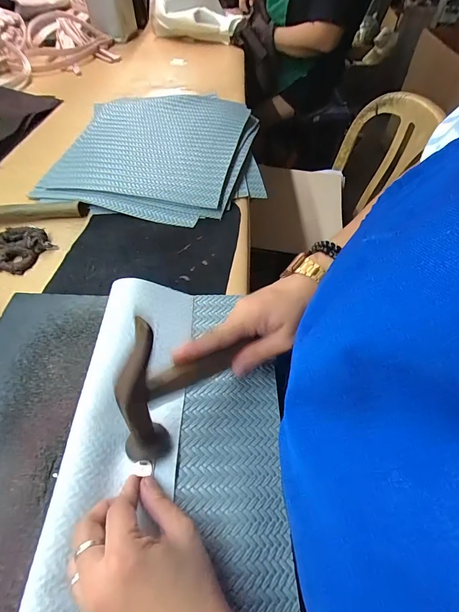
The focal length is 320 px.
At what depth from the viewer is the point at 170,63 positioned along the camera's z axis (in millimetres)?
942

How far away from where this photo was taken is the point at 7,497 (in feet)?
0.898

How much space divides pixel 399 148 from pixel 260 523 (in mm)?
911

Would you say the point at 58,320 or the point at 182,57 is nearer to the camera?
the point at 58,320

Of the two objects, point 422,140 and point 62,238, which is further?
point 422,140

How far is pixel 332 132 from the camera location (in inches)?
49.26

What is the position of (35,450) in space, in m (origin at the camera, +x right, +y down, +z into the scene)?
(-0.179, 0.133, 0.298)

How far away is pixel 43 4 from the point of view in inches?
43.45

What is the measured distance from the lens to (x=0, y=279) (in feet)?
1.465

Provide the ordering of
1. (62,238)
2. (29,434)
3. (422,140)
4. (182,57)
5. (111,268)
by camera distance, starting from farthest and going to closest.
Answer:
(182,57) → (422,140) → (62,238) → (111,268) → (29,434)

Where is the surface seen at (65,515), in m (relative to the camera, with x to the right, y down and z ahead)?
(-0.125, 0.160, 0.247)

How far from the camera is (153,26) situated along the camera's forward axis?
3.425ft

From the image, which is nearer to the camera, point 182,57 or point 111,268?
point 111,268

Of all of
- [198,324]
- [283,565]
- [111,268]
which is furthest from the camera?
[111,268]

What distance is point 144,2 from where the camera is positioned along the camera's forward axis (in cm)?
120.8

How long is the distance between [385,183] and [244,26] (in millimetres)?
656

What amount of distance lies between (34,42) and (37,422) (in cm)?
119.7

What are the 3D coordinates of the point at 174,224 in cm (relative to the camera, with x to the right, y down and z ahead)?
(-8.9, -13.3, 52.5)

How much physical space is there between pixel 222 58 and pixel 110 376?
1.085 meters

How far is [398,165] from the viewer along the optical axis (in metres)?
0.838

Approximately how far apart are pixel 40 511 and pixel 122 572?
0.116m

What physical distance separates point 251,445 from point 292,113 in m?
1.214

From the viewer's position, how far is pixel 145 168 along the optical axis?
0.565 m
